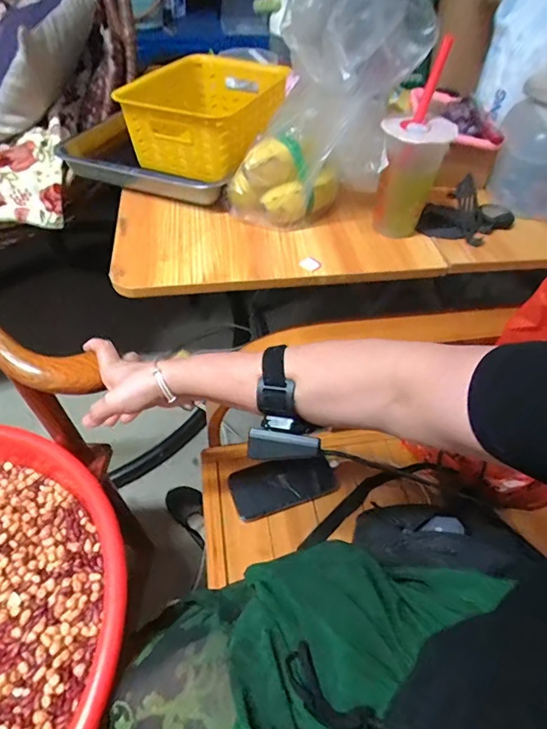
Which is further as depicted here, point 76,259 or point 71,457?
point 76,259

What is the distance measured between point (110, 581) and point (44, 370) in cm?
24.4

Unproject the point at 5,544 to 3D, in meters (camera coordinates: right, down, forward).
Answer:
(-0.332, 0.224, 0.549)

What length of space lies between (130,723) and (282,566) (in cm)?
19.8

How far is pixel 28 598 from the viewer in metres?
0.509

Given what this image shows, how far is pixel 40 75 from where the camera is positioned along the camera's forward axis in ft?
2.452

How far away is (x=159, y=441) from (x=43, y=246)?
989 mm

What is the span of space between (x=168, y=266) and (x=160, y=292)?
4.0 centimetres

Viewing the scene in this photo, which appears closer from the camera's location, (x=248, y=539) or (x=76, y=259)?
(x=248, y=539)

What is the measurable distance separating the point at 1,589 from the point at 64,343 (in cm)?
144.1

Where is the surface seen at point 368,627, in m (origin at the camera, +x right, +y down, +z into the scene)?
(0.087, 0.240, 0.404)

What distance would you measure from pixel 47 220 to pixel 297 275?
46.8 centimetres

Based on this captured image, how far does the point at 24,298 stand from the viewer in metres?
1.698

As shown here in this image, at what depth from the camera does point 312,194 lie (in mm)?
603

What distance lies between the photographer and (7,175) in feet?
2.423

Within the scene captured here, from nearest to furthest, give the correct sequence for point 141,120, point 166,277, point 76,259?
1. point 166,277
2. point 141,120
3. point 76,259

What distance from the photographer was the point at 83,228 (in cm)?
155.5

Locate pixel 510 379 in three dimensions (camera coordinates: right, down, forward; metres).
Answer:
(0.155, 0.010, 0.288)

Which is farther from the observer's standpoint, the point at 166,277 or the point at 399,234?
the point at 399,234

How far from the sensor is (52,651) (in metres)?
0.477

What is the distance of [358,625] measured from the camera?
1.326ft

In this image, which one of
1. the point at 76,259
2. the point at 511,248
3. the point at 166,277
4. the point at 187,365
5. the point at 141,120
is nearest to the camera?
the point at 187,365

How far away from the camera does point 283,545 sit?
0.641 m
